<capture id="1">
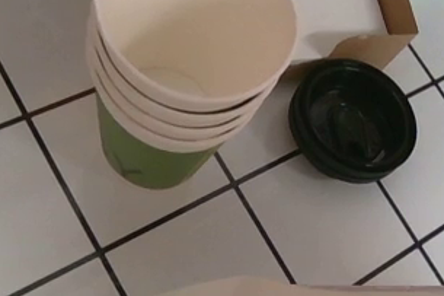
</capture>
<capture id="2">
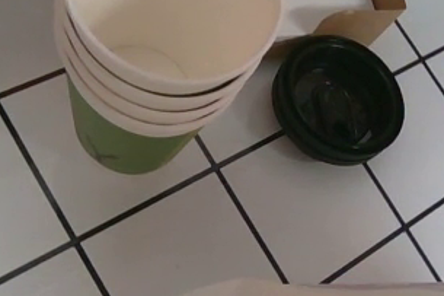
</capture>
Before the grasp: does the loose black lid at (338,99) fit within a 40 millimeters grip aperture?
No.
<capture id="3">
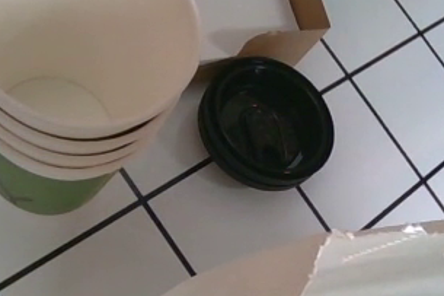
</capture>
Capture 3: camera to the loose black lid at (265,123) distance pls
386 millimeters.
